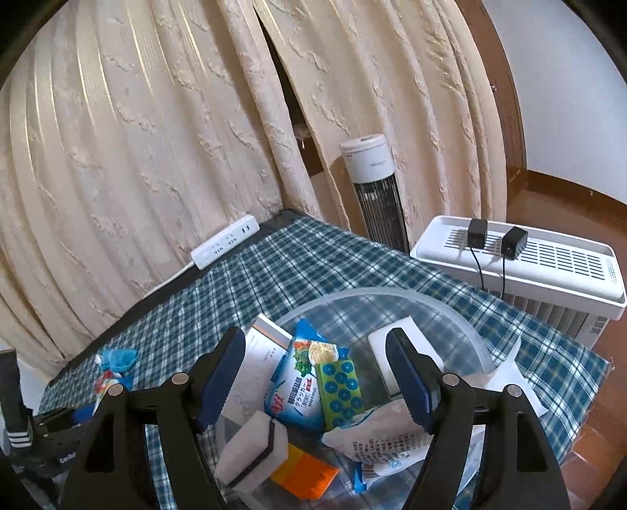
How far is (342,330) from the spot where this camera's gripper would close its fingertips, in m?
0.128

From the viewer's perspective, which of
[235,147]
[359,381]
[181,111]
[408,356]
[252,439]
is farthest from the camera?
[235,147]

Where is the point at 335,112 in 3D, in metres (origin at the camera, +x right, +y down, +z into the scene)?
(0.057, -0.420, 0.563)

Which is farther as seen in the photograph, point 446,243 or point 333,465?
point 446,243

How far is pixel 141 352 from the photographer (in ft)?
1.154

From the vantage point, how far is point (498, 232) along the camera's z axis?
0.435 meters

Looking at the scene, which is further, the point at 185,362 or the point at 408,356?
the point at 185,362

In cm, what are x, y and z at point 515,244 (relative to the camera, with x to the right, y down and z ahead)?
(39.0, -4.2, 34.5)

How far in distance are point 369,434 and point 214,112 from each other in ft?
2.024

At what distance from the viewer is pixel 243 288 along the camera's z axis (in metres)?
0.398

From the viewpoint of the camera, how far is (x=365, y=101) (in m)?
0.518

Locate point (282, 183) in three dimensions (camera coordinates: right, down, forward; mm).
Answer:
(-82, -211, 589)

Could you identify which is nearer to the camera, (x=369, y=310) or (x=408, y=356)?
(x=408, y=356)

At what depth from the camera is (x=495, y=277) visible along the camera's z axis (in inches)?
14.40

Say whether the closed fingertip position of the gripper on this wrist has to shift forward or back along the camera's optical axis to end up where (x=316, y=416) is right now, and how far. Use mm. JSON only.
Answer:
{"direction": "forward", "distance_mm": 30}

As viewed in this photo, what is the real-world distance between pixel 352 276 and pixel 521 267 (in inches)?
14.01

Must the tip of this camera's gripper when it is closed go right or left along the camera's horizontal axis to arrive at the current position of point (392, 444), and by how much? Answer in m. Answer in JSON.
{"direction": "right", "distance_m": 0.041}

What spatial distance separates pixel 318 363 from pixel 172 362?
25.6 centimetres

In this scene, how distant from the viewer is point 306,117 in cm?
49.4

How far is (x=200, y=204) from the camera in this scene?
0.528m

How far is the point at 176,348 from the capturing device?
0.325 metres

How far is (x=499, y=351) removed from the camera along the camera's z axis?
0.153 meters

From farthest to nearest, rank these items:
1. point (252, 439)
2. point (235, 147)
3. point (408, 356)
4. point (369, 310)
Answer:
point (235, 147), point (369, 310), point (252, 439), point (408, 356)

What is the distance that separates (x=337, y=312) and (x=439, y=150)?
2.324 ft

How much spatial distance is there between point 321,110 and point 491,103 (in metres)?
0.837

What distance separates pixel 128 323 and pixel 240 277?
36.3cm

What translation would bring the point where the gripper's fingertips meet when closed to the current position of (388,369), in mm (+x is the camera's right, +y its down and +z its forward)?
(56, 43, 38)
